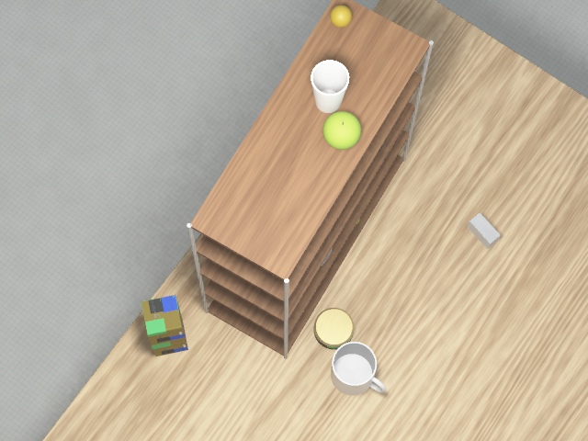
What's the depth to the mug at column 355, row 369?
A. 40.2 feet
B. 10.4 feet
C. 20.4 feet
B
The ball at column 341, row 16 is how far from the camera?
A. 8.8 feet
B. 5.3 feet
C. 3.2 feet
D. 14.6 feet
A
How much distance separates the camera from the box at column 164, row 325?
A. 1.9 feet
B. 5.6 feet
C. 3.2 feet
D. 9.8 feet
D
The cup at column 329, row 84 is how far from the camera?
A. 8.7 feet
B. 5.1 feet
A
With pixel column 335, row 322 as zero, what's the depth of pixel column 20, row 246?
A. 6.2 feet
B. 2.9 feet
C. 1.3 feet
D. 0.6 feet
B
